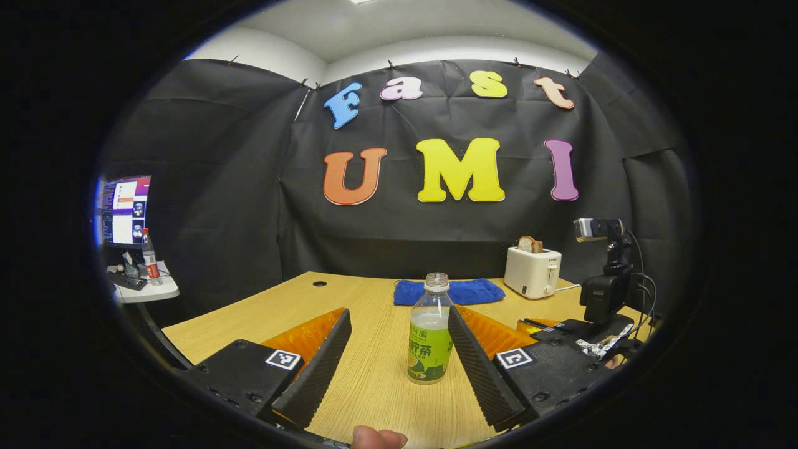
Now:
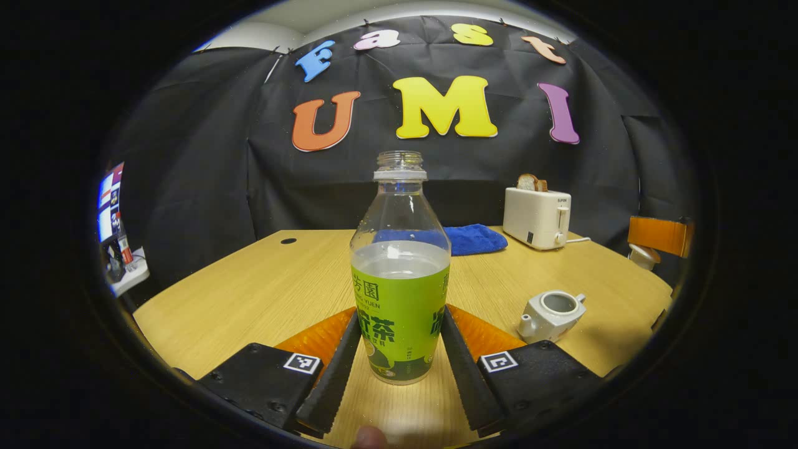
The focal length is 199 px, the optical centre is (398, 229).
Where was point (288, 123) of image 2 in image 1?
[319, 172]
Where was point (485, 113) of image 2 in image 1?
[496, 178]
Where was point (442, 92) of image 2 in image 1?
[459, 156]
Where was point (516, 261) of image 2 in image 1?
[510, 309]
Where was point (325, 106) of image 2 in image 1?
[354, 161]
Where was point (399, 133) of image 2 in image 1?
[420, 197]
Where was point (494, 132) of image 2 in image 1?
[501, 197]
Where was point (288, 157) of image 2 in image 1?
[320, 207]
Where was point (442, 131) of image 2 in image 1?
[457, 196]
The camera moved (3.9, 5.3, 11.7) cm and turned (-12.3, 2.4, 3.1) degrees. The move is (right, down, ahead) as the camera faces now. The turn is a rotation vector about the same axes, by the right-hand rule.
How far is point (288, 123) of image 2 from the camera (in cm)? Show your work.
Same point in image 1: (319, 172)
Lens distortion: too large to triangulate
Depth by eye ≈ 61.3 cm
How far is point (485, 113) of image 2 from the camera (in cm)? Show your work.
Same point in image 1: (496, 178)
Lens distortion: too large to triangulate
Depth by eye ≈ 50.1 cm
